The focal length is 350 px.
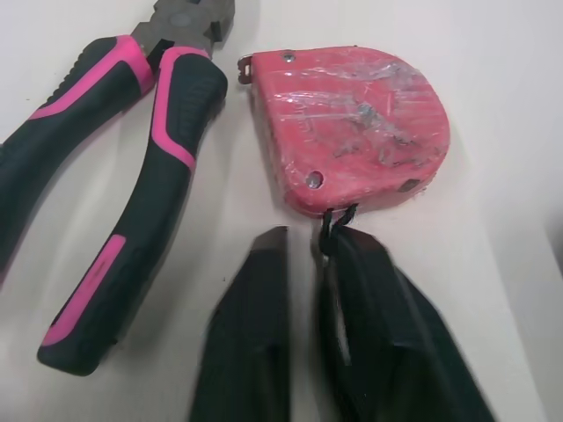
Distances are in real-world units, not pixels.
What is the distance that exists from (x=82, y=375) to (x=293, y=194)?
0.067 meters

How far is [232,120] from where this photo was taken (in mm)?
117

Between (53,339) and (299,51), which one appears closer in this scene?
(53,339)

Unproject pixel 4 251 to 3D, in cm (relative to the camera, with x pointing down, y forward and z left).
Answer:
(1.1, 8.8, 7.2)

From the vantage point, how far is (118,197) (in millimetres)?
101

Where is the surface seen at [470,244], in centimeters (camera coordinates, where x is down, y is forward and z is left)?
(1.1, 10.5, -5.7)

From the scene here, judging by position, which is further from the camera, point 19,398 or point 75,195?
point 75,195

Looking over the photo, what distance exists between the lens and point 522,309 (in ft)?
0.320

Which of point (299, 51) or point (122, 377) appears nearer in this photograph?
point (122, 377)

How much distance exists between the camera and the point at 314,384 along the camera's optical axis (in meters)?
0.087

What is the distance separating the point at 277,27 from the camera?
0.139 metres

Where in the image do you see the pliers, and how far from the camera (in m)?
[165, 183], 0.092 m

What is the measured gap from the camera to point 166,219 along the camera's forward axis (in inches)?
3.50

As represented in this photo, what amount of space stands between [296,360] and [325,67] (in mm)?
88

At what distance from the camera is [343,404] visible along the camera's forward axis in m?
0.082

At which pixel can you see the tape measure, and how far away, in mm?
(352, 122), 102 mm

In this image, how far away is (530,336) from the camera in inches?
3.71

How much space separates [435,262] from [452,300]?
0.45 inches

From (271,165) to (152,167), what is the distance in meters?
0.036
